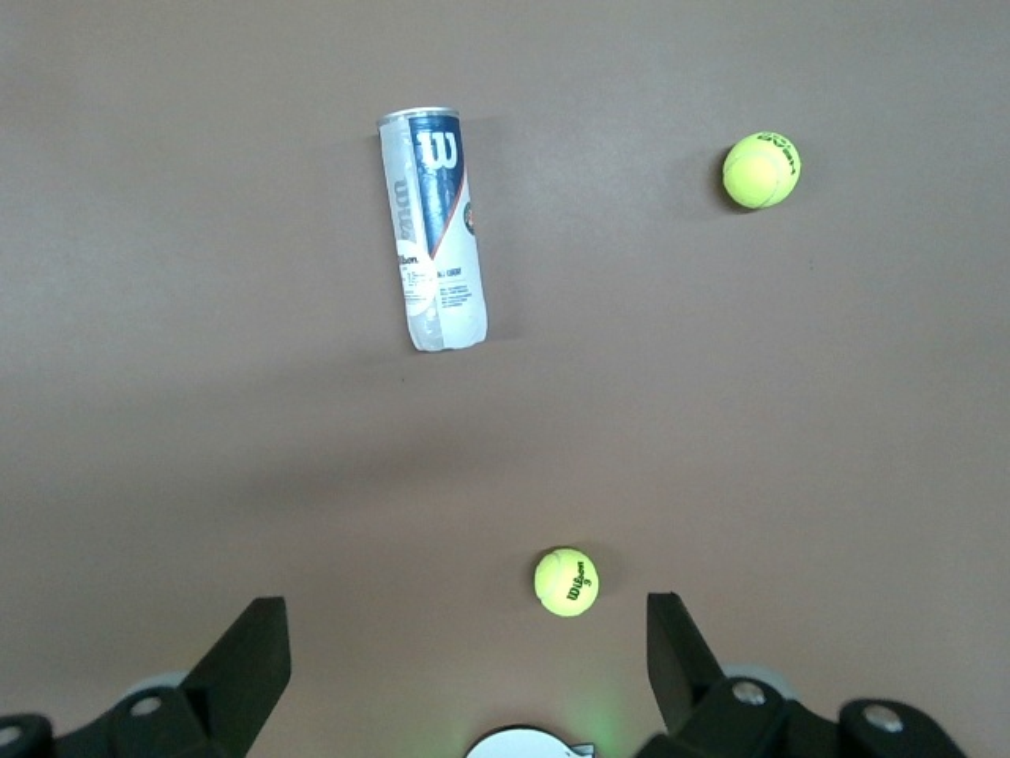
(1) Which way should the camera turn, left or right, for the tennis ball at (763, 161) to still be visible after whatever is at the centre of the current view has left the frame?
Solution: right
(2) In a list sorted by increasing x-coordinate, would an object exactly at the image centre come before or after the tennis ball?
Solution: before
